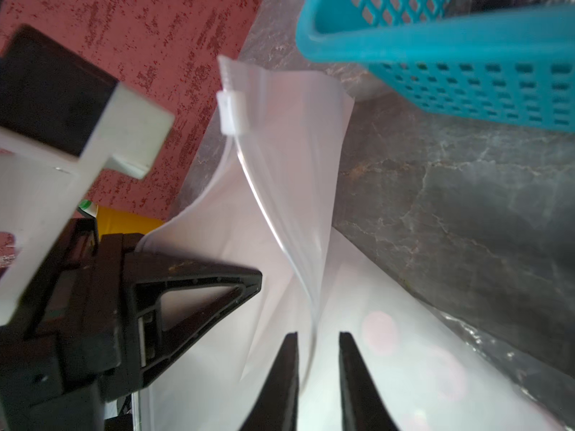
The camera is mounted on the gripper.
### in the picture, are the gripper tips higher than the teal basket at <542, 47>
no

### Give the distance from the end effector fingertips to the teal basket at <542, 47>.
4.4 inches

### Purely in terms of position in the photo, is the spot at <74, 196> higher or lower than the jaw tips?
higher

